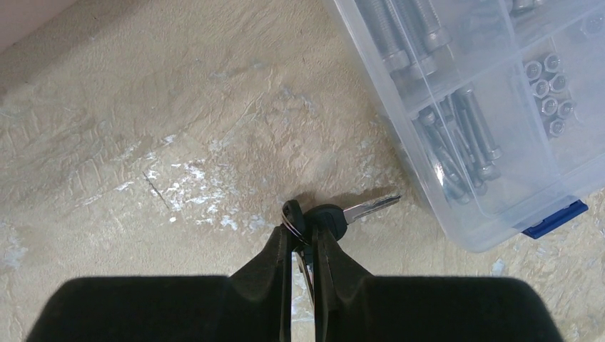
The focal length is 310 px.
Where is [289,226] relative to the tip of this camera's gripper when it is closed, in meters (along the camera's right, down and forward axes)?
(-0.008, -0.001, 0.007)

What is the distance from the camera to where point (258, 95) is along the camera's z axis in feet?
0.48

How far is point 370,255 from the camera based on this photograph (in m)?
0.17

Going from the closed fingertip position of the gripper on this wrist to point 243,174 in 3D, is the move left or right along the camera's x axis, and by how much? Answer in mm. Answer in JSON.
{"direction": "left", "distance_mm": 30}

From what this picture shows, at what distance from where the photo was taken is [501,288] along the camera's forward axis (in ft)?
0.11

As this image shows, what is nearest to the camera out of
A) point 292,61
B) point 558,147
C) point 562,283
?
point 292,61

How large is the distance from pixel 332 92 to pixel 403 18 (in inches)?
1.76

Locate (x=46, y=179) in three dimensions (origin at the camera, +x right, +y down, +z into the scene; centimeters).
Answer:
(-12.4, 0.2, 14.5)

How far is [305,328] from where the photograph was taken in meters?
0.18

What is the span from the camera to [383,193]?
0.17 meters

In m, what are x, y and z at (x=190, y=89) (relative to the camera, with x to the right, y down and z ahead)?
(-0.055, -0.040, 0.144)

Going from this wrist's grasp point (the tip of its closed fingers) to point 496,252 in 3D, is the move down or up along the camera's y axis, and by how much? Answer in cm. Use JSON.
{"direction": "down", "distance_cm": 2.0}

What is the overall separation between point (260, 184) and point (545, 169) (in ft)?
0.51

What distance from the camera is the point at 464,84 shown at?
0.485 ft

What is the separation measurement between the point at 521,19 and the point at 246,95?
0.14 metres

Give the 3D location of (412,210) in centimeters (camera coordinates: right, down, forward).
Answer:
(5.7, 1.9, 16.9)

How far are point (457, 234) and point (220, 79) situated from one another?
0.418 ft

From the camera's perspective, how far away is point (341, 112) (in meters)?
0.15

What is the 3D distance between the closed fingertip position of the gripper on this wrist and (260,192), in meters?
0.03

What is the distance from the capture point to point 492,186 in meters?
0.16

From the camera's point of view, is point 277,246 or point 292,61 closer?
point 277,246

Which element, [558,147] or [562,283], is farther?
[562,283]

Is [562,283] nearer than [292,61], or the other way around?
[292,61]

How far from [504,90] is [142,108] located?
0.576 feet

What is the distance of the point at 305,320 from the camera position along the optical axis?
0.18 metres

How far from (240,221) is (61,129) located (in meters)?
0.09

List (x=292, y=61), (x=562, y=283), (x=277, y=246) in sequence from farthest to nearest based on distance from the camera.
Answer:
(x=562, y=283) → (x=292, y=61) → (x=277, y=246)
